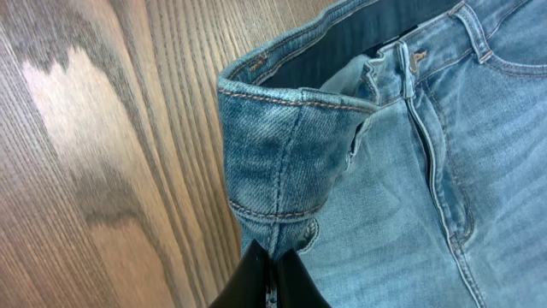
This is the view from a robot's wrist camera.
**Question:** Point x=61, y=168 is how far from the camera?
1) 113 mm 2) 202 mm
**Answer:** 2

**Question:** how much farther is point x=414, y=203 compared to point x=146, y=115
1) 16 mm 2) 32 mm
**Answer:** 2

**Question:** Estimate the distance from the camera to point x=376, y=282.
1) 139 mm 2) 239 mm
**Answer:** 2

**Question:** How far does point x=520, y=269 lie from the point of view of this shot?
1) 525 mm 2) 65 mm 3) 131 mm 4) 262 mm
**Answer:** 4

